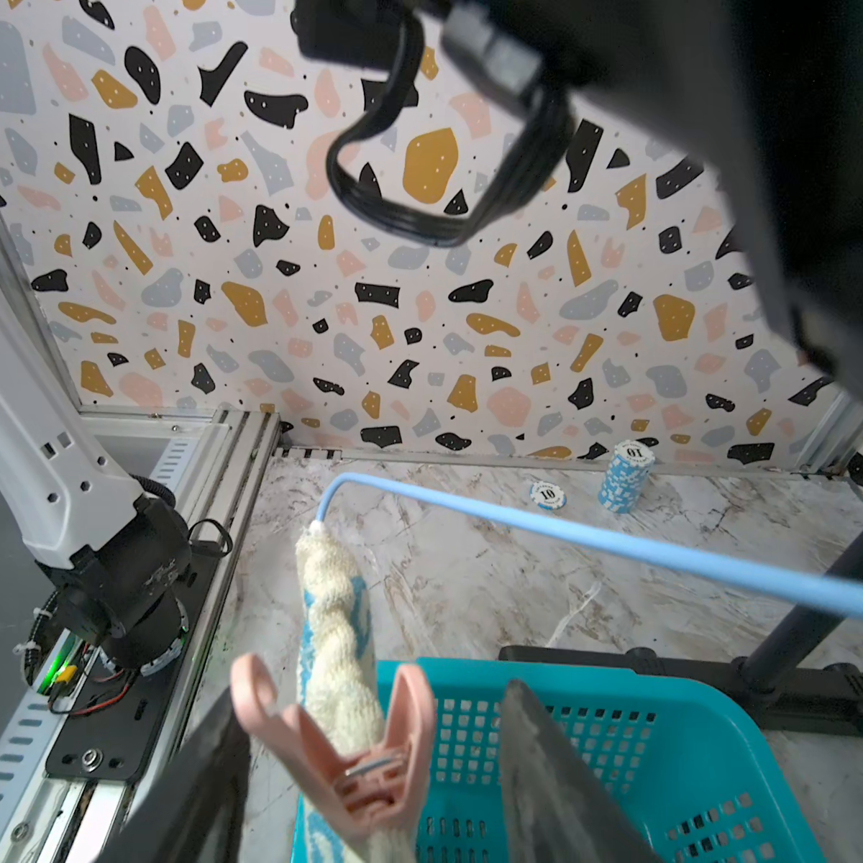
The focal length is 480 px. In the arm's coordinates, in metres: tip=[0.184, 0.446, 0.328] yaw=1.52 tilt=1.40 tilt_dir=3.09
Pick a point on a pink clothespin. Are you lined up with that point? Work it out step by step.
Pink clothespin: at (346, 762)
Where the gripper would land, going straight down: (374, 750)
Gap right in the picture: about -0.007 m
Gap up in the picture: about -0.002 m
Picture right, in the arm's axes = (cos(yaw), sin(yaw)) = (cos(1.52), sin(1.52)) = (0.051, 0.999)
Picture up, in the arm's axes = (-sin(yaw), cos(yaw)) = (-0.999, 0.051)
Move = gap right * picture right + gap up * picture up = -0.007 * (0.051, 0.999) + (-0.002) * (-0.999, 0.051) = (0.002, -0.007) m
Target = tip + move = (0.184, 0.446) + (0.002, -0.007) = (0.186, 0.439) m
Length of the move = sqrt(0.002^2 + (-0.007)^2) = 0.007 m
Lined up (within 0.02 m)? 0.007 < 0.02, so yes
